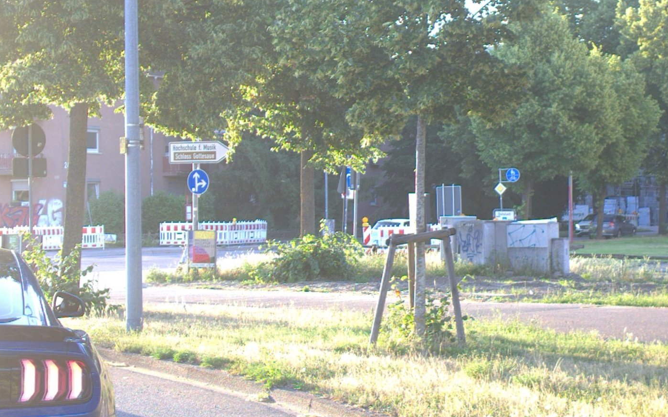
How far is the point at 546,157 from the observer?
238 feet

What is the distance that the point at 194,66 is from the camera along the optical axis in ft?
76.3

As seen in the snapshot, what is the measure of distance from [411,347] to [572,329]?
18.3 feet

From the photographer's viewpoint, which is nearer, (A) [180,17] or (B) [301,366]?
(B) [301,366]

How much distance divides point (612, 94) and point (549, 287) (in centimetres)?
4155

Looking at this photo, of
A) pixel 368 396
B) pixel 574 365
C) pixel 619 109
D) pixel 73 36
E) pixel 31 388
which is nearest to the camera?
pixel 31 388

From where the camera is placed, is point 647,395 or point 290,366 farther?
point 290,366

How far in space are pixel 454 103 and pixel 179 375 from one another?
373 centimetres

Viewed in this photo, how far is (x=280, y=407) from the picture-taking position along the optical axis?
44.2ft

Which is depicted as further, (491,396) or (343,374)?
(343,374)

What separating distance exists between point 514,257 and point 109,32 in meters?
15.3

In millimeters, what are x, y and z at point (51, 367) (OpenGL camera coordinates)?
(-1138, -635, -6565)

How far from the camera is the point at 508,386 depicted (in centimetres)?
1401

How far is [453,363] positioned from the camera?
1594 centimetres

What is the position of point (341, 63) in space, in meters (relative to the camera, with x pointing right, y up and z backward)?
(0.07, 1.43, -16.20)

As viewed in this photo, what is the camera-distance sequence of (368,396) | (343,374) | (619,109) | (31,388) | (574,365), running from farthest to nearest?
1. (619,109)
2. (574,365)
3. (343,374)
4. (368,396)
5. (31,388)

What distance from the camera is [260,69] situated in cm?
2216

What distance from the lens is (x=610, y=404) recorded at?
42.7 ft

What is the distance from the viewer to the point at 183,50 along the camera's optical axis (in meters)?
22.8

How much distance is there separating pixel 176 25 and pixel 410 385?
904 centimetres

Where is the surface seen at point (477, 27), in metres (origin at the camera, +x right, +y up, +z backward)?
(1.35, 1.69, -15.38)

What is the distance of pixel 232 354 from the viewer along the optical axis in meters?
17.2

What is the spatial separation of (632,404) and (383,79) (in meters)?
4.60
